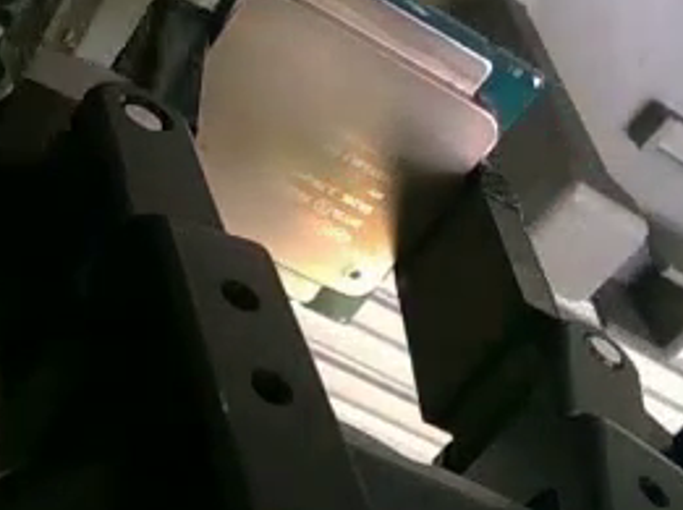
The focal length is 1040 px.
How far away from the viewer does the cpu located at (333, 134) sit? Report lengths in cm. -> 13.8 centimetres.
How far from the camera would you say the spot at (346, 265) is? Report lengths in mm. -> 152 millimetres.
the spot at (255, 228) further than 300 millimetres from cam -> No.
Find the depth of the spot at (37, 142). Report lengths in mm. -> 108 millimetres.
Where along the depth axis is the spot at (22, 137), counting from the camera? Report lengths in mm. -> 108 millimetres.
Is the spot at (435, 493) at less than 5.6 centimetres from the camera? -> No.
